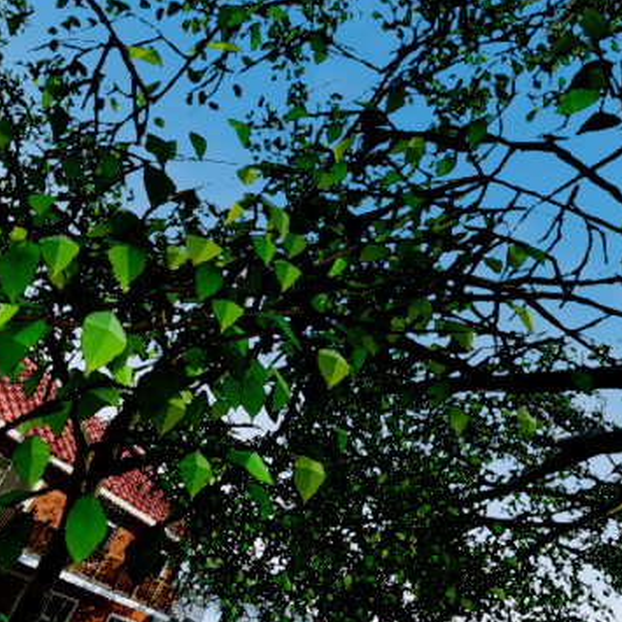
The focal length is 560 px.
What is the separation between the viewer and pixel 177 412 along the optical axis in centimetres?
120

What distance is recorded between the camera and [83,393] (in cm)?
117

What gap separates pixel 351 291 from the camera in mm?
1996

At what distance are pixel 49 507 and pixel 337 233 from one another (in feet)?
65.6

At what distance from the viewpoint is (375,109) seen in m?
2.47

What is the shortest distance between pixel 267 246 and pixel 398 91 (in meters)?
1.29

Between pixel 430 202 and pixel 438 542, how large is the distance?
10.6 ft

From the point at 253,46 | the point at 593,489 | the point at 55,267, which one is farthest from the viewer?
the point at 593,489

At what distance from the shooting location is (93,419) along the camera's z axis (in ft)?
81.2

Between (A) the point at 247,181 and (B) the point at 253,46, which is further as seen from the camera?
(B) the point at 253,46

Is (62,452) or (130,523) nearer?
(62,452)

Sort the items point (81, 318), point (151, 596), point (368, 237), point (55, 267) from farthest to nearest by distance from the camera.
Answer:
point (151, 596) > point (368, 237) > point (81, 318) > point (55, 267)

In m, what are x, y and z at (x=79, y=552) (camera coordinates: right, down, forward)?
(-0.46, 0.48, 1.05)

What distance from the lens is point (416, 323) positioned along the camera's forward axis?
1.90 m

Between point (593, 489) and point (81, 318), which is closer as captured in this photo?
point (81, 318)

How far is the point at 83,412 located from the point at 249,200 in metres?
1.07

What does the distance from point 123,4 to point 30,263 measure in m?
5.15

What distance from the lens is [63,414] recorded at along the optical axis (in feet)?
4.48

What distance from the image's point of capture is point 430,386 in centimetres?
241

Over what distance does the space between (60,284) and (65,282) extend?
0.04 feet

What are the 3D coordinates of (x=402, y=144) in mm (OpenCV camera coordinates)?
(394, -732, 2635)

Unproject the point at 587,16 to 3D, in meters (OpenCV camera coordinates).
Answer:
(0.86, -0.92, 1.95)

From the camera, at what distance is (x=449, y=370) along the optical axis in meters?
2.42
